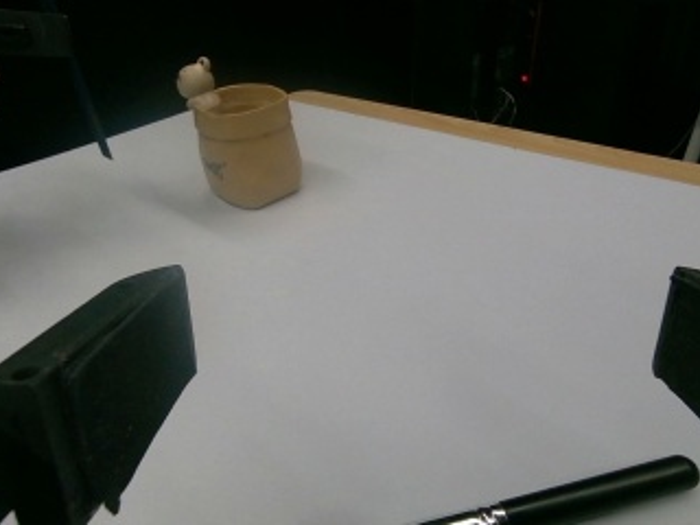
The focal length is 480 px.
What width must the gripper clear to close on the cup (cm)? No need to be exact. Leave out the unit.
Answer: 7
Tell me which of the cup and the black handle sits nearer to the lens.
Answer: black handle
